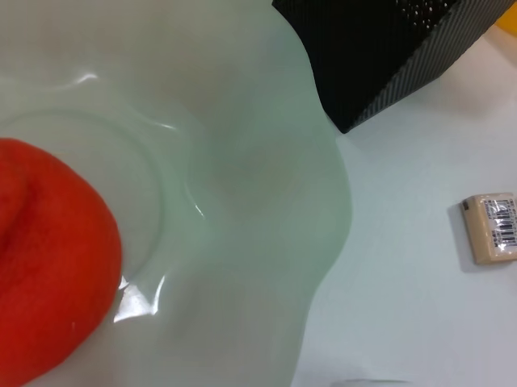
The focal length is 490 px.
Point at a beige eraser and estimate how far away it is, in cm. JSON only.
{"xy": [490, 218], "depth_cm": 23.0}
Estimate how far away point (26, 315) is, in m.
0.151
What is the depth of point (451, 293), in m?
0.229
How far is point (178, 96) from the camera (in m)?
0.224
